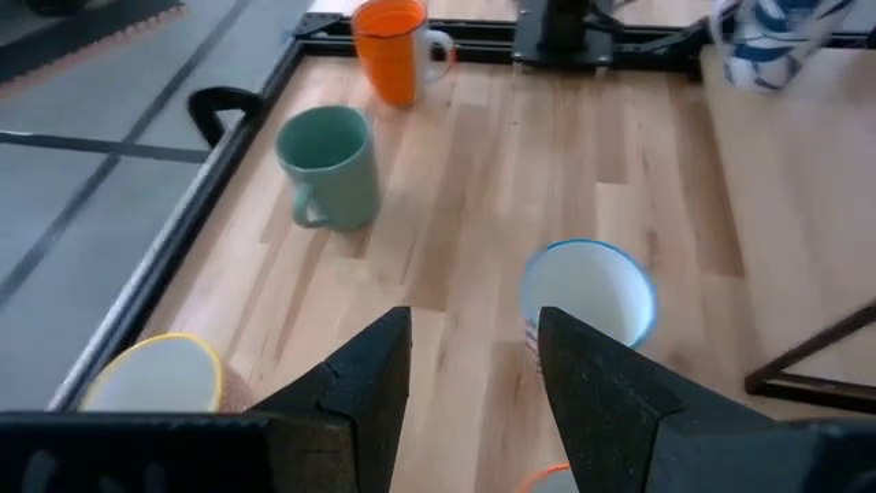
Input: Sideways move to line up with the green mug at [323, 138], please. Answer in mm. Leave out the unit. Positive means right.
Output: -129
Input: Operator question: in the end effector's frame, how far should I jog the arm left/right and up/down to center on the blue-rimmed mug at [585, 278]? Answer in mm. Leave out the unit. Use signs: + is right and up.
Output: 90, -69
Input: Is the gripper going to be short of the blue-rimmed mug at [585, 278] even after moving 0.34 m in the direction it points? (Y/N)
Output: N.
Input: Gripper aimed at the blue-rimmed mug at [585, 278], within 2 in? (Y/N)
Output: N.
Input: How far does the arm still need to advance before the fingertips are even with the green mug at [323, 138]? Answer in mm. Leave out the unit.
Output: 356
